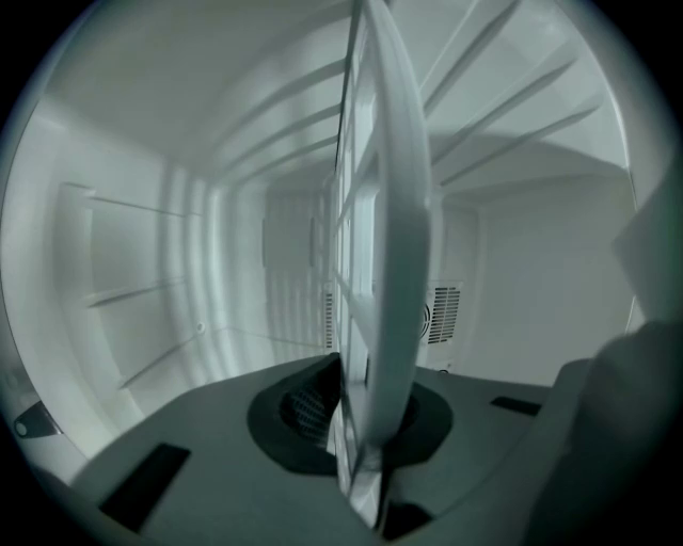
From where the camera stands, is pixel (289, 176) or pixel (240, 148) closer? pixel (240, 148)
For this image, determine the depth of the white shelf at (397, 213). 1.5 inches
Is pixel (259, 315) less than 3 inches away from where the picture was taken? True or false? false
How far is pixel (258, 137) from where the picture was taken? 3.6 inches
What's the distance to pixel (302, 187) from the camera position? 7.1 inches
I need the depth offset of pixel (300, 307) relative to pixel (284, 162), please. 2.7 inches
How far would I have to move to get from the white shelf at (397, 213) to pixel (289, 176) in a straight line? 6.6 inches
